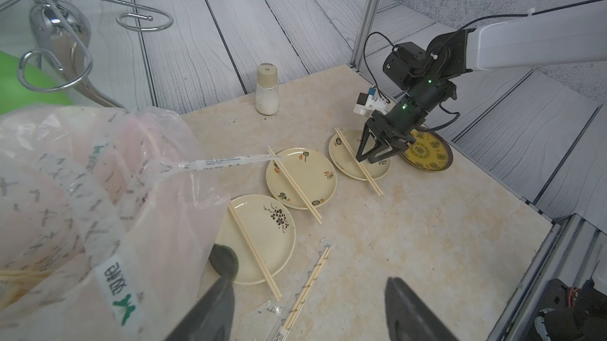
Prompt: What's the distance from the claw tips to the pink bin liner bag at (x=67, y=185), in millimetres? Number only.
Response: 200

